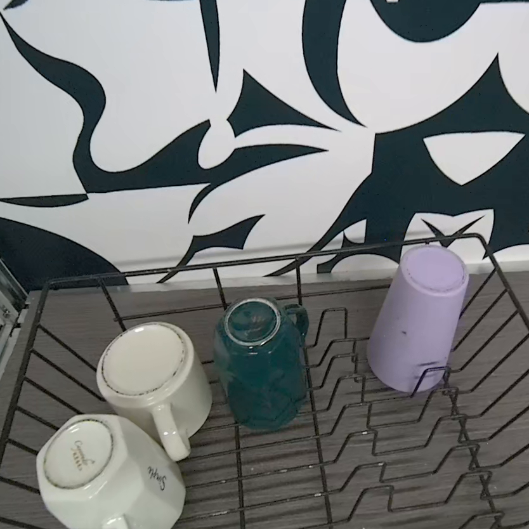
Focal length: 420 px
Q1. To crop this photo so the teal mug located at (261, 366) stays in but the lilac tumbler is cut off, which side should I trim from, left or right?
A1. Right.

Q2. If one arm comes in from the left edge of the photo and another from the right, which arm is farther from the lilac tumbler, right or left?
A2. Left.

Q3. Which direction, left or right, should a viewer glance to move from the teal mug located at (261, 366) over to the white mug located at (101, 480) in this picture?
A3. Left.

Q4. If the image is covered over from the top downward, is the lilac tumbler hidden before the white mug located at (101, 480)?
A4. Yes.

